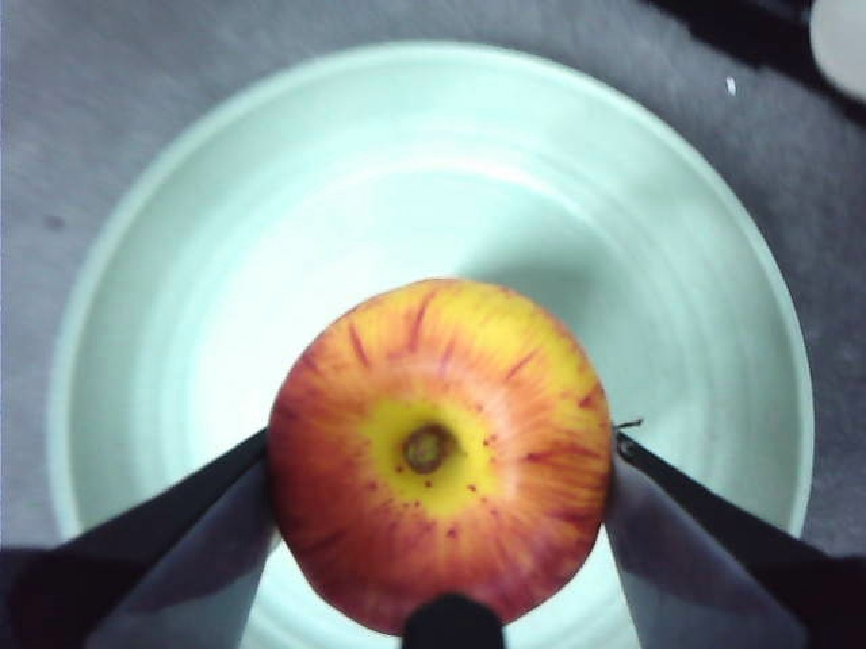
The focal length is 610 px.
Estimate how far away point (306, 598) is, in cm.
17.9
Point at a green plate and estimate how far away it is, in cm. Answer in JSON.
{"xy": [406, 176], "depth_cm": 18.4}
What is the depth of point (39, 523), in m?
0.20
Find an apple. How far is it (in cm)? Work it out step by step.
Location: (440, 453)
Edges: (270, 471), (609, 436)
Size in pixels = √((609 − 270)² + (471 − 436)²) = 341 px
True size ≈ 6.3 cm
Distance = focal length × true size / size in pixels = 610 × 6.3 / 341 = 11.3 cm
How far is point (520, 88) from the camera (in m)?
0.17
